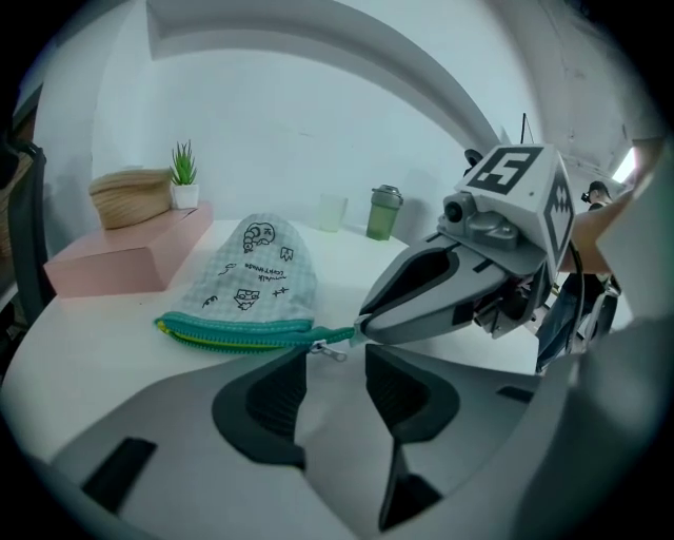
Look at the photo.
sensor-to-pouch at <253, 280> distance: 158 mm
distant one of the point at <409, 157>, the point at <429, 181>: the point at <429, 181>
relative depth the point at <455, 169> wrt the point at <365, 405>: 614 mm
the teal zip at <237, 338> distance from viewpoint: 97 mm
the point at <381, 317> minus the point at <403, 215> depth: -630 mm
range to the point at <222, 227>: 342 mm
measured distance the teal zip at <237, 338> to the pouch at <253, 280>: 74 mm
